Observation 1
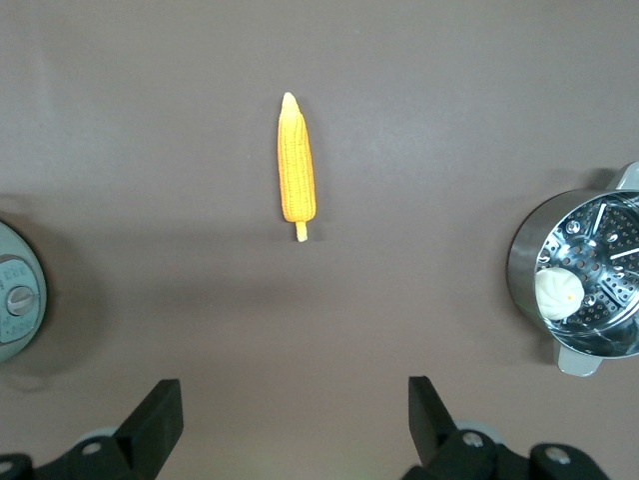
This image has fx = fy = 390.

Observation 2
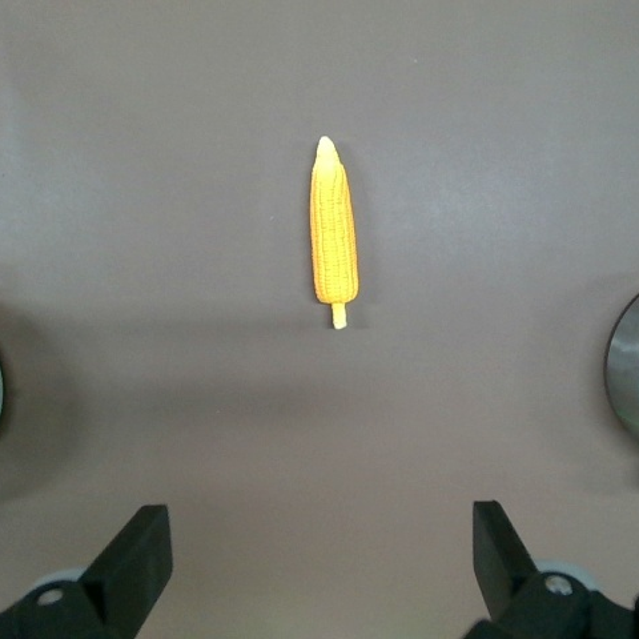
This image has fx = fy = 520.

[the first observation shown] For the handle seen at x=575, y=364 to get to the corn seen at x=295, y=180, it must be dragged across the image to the left.
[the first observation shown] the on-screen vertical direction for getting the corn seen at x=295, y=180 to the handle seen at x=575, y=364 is down
